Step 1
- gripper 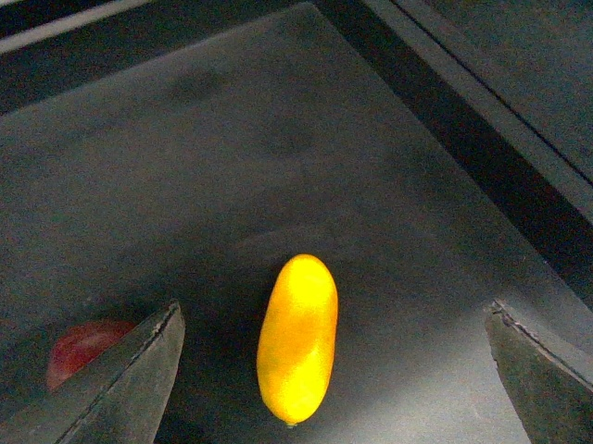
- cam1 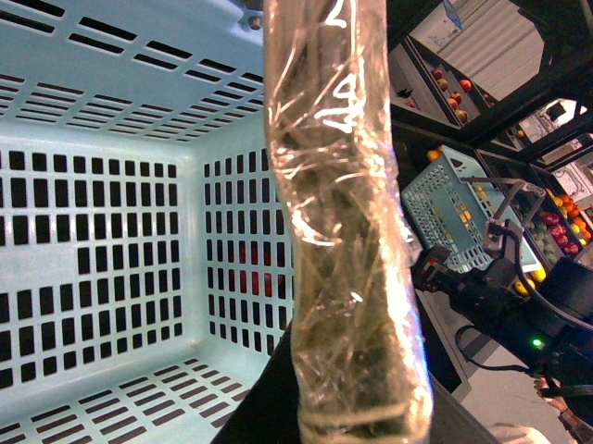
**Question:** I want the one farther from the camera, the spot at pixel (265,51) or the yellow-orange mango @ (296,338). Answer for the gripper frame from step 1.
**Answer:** That would be the spot at pixel (265,51).

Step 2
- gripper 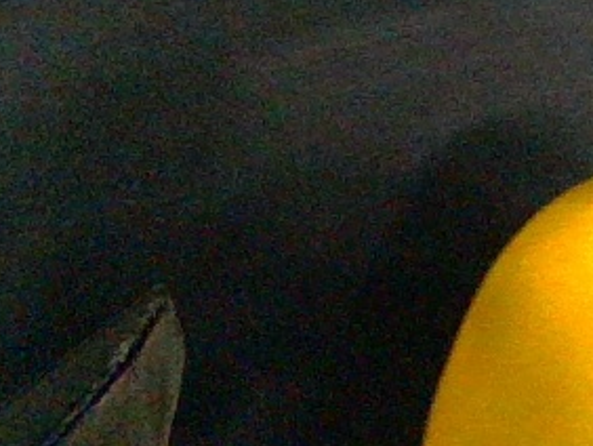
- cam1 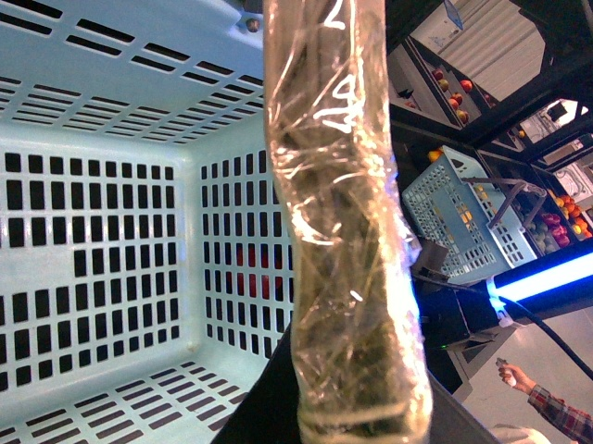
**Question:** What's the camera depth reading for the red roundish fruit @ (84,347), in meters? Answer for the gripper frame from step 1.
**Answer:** 0.261 metres from the camera.

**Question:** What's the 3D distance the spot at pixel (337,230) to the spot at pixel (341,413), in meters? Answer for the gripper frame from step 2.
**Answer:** Straight line: 0.033 metres.

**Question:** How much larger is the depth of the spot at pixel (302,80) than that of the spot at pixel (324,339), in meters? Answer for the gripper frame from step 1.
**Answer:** by 0.193 metres

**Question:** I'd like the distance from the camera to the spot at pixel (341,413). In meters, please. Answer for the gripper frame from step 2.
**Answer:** 0.156 metres or so.

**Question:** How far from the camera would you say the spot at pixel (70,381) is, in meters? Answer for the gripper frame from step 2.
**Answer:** Roughly 0.089 metres from the viewpoint.

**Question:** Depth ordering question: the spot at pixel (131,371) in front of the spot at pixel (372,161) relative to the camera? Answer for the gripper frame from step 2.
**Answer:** yep

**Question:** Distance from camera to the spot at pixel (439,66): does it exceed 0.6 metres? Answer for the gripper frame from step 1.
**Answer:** nope

